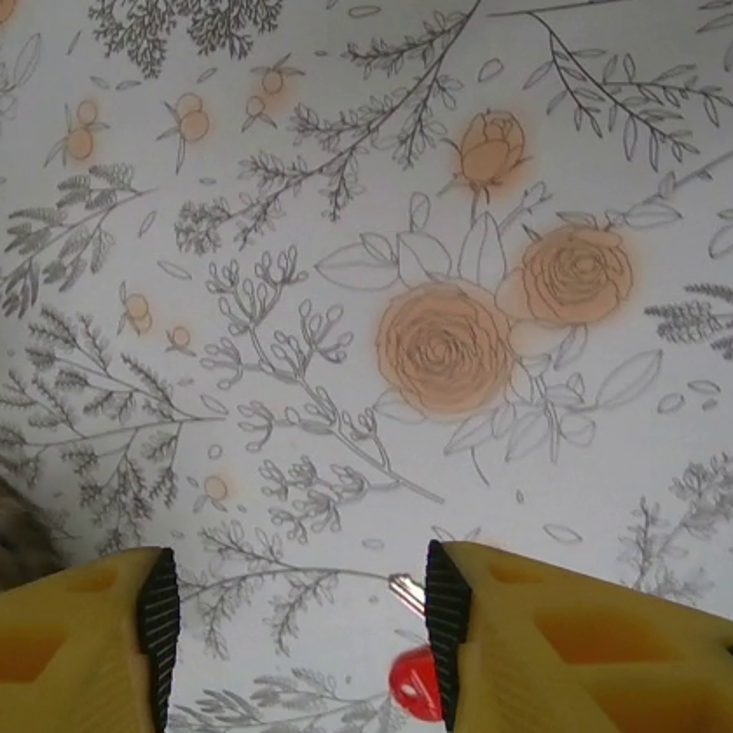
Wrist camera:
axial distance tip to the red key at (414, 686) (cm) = 7.7
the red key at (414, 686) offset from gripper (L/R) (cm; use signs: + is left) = -3.9
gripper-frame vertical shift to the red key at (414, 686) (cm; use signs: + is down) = +12.9
